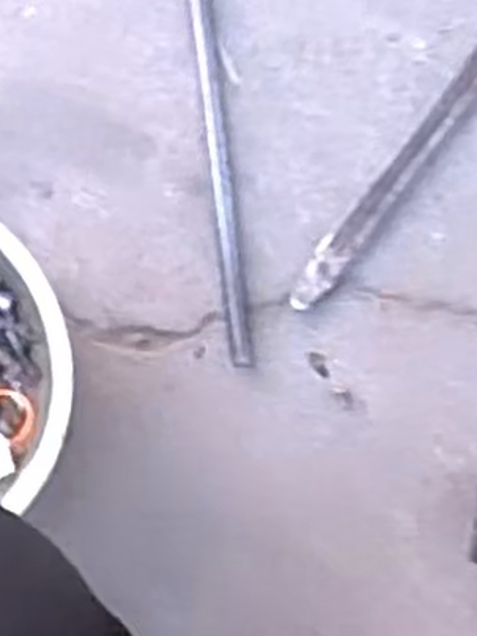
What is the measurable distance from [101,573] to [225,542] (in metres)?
0.069

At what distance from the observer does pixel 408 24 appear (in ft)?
1.962

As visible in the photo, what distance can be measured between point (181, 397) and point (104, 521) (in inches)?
3.11

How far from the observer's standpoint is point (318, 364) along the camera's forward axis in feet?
1.917

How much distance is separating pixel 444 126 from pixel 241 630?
11.21 inches

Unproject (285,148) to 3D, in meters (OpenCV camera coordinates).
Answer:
(0.024, -0.088, 0.595)

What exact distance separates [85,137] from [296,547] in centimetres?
24.6

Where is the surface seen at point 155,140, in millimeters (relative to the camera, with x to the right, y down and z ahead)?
(-45, -93, 596)

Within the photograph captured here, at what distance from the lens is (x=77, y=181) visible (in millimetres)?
594

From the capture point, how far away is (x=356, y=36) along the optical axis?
1.969 ft

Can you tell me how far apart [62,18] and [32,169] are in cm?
8.1

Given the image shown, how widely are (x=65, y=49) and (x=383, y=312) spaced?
218mm

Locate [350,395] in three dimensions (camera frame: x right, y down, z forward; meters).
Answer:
(0.059, 0.042, 0.585)

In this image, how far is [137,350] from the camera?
23.09 inches

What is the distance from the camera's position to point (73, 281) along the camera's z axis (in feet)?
1.930

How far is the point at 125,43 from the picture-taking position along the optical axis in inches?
23.55

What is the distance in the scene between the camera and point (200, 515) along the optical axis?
58.5 centimetres

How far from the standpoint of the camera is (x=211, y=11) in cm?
59.5
